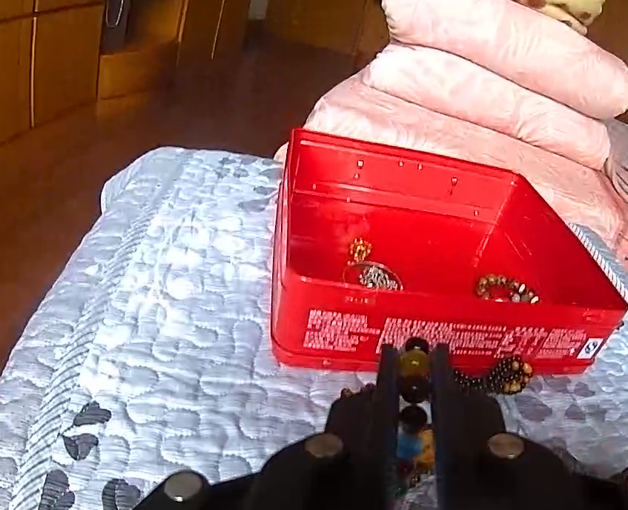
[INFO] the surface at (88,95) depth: 165 centimeters.
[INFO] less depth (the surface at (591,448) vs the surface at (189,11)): The surface at (591,448).
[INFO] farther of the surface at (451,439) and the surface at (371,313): The surface at (371,313).
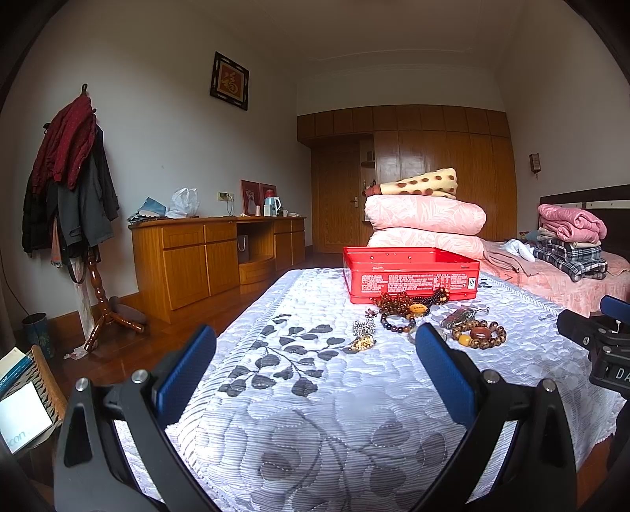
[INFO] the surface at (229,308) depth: 172 centimeters.
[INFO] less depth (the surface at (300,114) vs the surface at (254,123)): The surface at (254,123).
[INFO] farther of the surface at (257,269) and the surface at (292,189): The surface at (292,189).
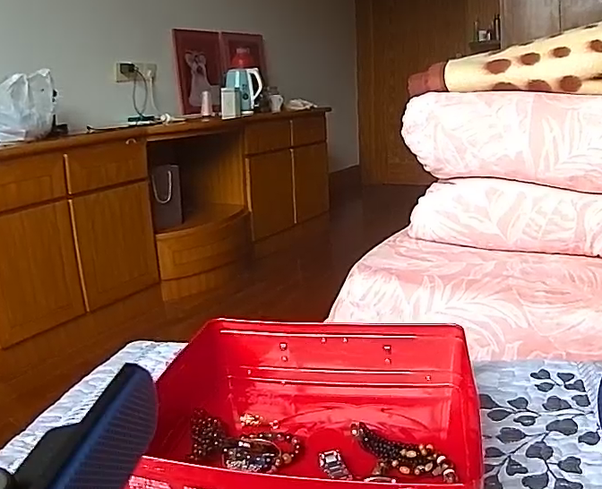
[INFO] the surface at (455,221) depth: 109 centimeters.
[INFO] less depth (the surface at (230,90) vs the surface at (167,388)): The surface at (167,388).
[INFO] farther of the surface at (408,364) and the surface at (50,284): The surface at (50,284).
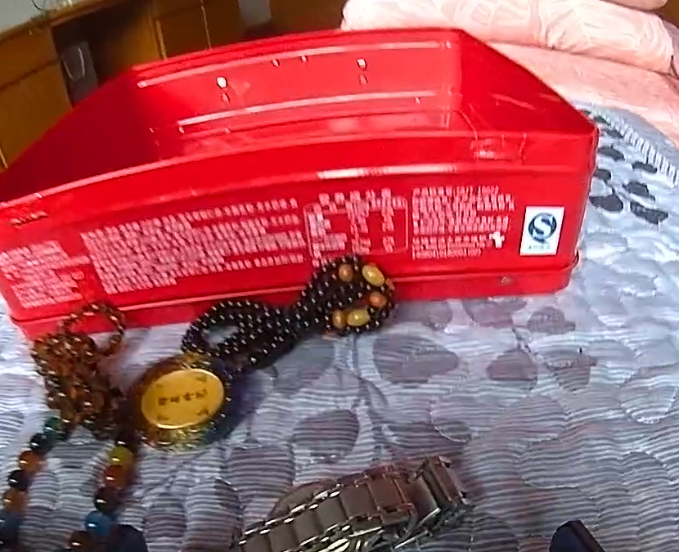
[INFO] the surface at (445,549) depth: 11 centimeters.
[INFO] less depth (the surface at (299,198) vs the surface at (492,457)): The surface at (492,457).
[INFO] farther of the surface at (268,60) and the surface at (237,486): The surface at (268,60).
